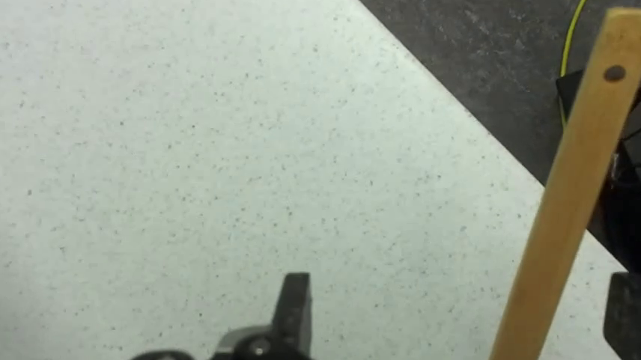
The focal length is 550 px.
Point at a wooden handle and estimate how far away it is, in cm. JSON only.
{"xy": [632, 24], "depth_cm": 12.3}
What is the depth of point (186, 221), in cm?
31.4
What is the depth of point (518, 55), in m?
1.08
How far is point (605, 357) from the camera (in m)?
0.27
